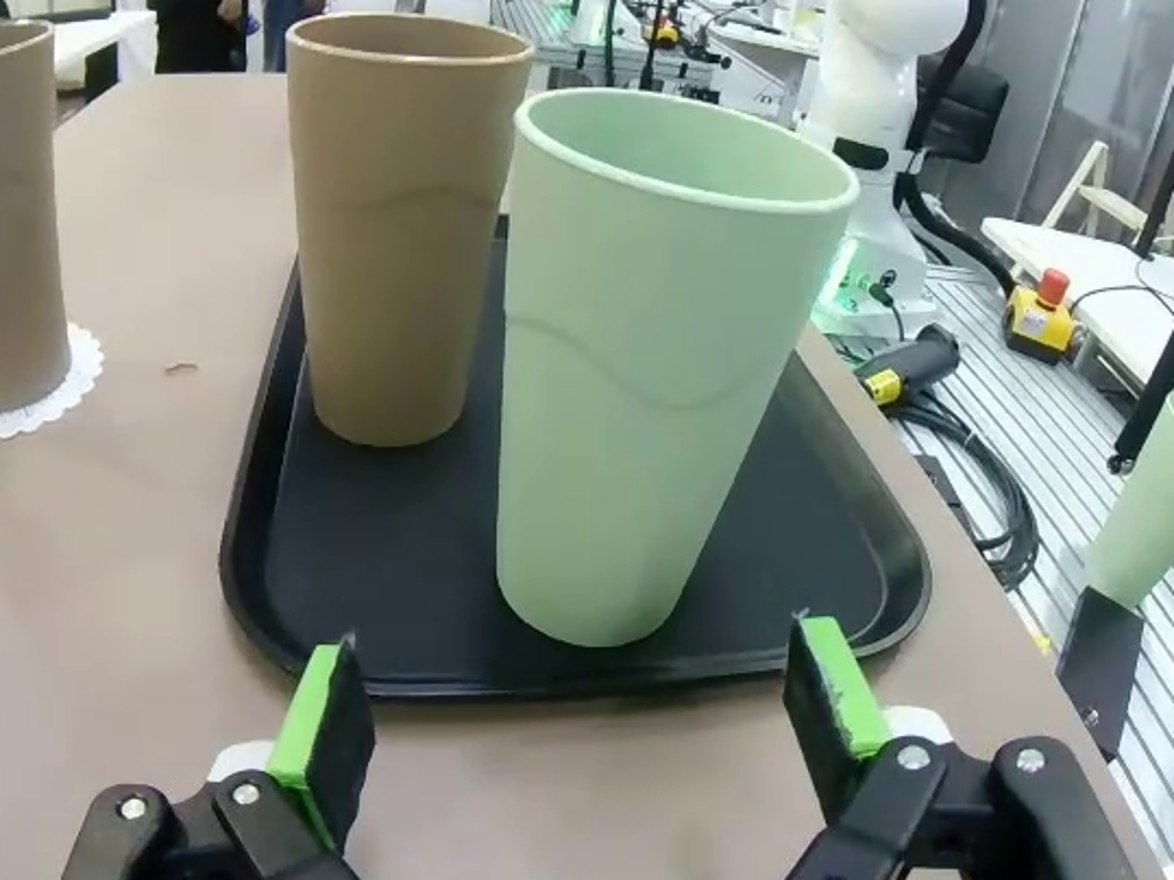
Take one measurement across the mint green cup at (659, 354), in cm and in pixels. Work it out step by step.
Physical span ≈ 16.9 cm
Opposite edges: (619, 644), (694, 102)
Span in the image = √((694 − 619)² + (644 − 102)²) = 547 px
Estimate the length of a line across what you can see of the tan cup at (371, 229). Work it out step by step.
Physical span ≈ 6.8 cm
Opposite edges: (299, 229), (493, 229)
Span in the image = 493 − 299 = 194 px
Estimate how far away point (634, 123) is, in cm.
21.7
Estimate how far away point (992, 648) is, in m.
0.277
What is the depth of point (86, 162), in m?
0.522
